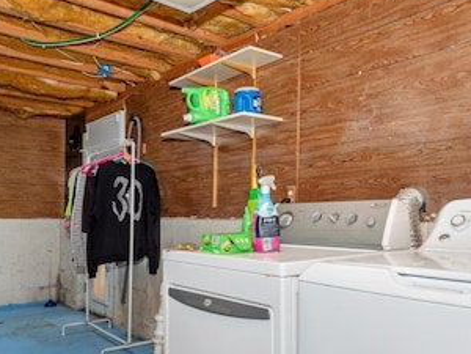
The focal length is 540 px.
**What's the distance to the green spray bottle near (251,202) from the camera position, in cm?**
Around 189 cm.

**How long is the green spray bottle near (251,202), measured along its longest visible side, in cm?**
I make the green spray bottle near (251,202) about 23 cm.

